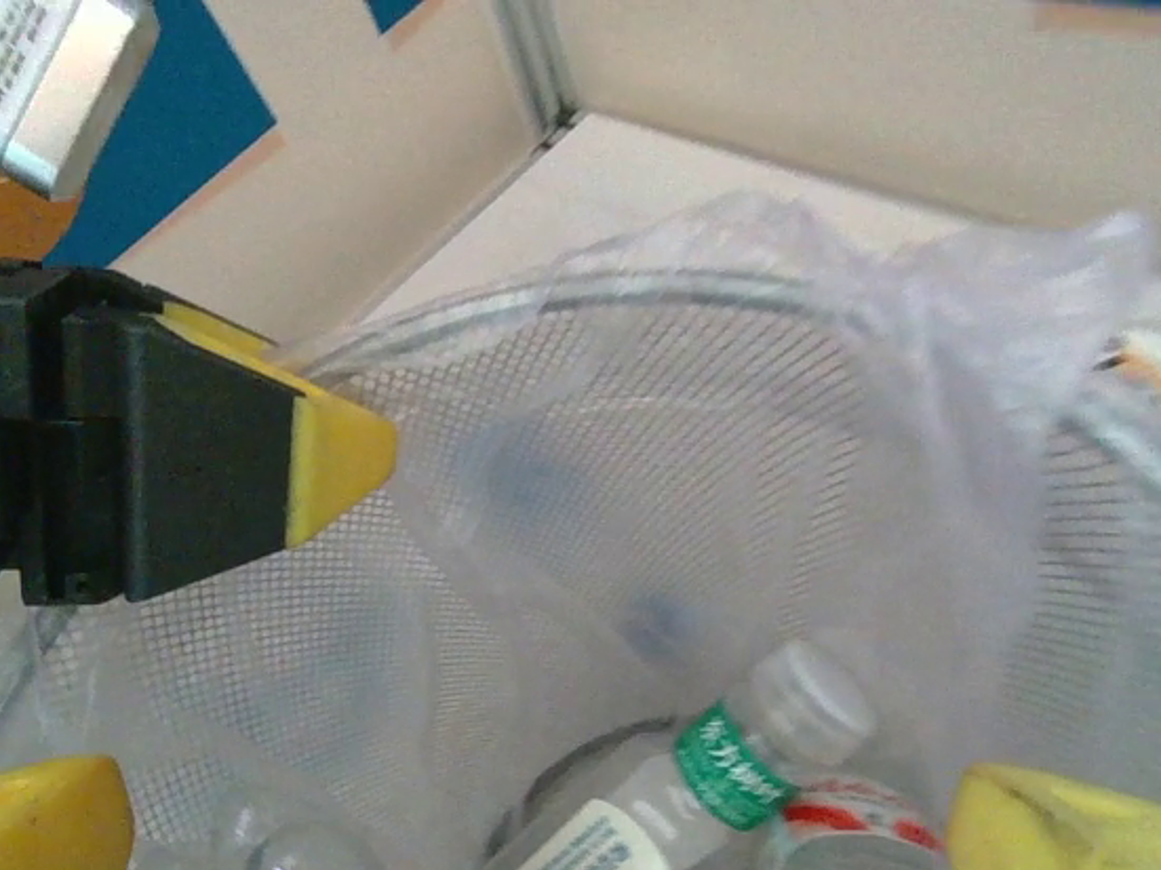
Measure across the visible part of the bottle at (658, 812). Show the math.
Physical span: about 4.8 cm
Opposite edges: (609, 757), (705, 864)
Apparent span = sqrt((705 - 609)^2 + (864 - 757)^2) = 144 px
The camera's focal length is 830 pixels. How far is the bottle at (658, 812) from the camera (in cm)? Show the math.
Depth = focal length * physical span / apparent span = 830 * 4.8 / 144 = 27.7 cm
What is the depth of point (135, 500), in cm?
17.4
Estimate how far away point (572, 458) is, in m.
0.237
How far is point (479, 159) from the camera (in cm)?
75.2
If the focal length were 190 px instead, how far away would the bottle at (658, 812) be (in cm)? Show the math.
Depth = focal length * physical span / apparent span = 190 * 4.8 / 144 = 6.3 cm
